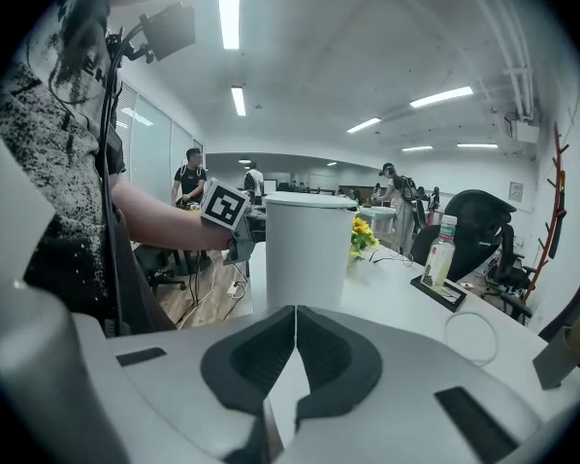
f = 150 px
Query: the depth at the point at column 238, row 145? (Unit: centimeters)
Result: ~385.5 cm.
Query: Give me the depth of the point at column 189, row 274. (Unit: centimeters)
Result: ~168.0 cm.
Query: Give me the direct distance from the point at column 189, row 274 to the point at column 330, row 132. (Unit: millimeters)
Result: ~5024 mm.
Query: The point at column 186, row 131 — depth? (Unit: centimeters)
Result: ~257.6 cm.
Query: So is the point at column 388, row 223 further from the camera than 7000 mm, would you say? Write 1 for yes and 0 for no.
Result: 0
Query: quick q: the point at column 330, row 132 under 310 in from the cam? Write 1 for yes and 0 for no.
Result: 1
